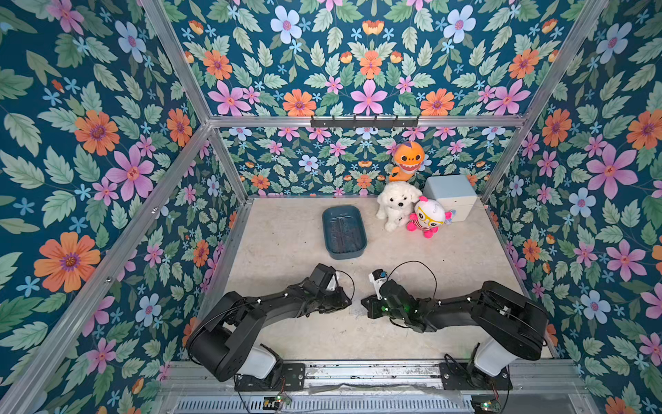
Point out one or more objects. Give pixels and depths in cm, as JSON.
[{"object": "teal plastic storage box", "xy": [344, 227], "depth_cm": 111.9}, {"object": "pink stencil ruler", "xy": [340, 229], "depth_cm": 109.4}, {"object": "white dog plush toy", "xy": [396, 199], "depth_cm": 98.1}, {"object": "pink white doll plush", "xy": [429, 215], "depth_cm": 96.5}, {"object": "black hook rail", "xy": [372, 121], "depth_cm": 93.0}, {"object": "orange dinosaur plush toy", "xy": [409, 157], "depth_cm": 98.3}]
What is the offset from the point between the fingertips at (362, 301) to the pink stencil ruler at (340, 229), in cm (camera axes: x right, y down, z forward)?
-8.5, -24.2, 20.6
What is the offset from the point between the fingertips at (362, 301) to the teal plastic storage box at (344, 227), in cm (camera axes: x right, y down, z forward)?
-6.9, -25.2, 23.1
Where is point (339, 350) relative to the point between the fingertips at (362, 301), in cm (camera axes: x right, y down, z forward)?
-7.8, 13.0, -8.1
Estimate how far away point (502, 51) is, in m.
0.788
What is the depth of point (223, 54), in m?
0.797
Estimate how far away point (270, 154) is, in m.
1.083
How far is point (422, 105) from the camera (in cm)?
92.1
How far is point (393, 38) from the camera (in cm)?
75.6
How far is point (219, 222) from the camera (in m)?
1.083
